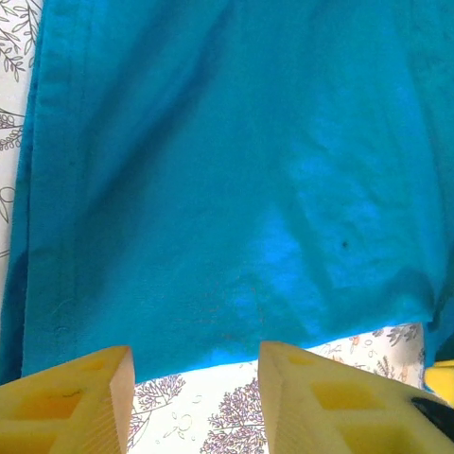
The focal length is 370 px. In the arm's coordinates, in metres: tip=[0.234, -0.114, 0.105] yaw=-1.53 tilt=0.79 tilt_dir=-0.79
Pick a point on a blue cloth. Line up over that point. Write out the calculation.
Blue cloth: pixel (248, 172)
Where the gripper would land: (76, 313)
Error right in the image ≈ 0.106 m
Error up in the image ≈ 0.075 m
Image right, in the arm's axes = (cos(yaw), sin(yaw)) = (cos(-1.53), sin(-1.53)) = (0.041, -0.999)
Image up, in the arm's axes = (-sin(yaw), cos(yaw)) = (0.999, 0.041)
Move = error right × image right + error up × image up = 0.106 × (0.041, -0.999) + 0.075 × (0.999, 0.041) = (0.079, -0.103) m
Target = tip + move = (0.234, -0.114) + (0.079, -0.103) = (0.313, -0.217) m
Distance to move = √(0.079² + (-0.103)²) = 0.130 m
Lined up before the move (within 0.02 m)? 0.130 ≥ 0.02, so no
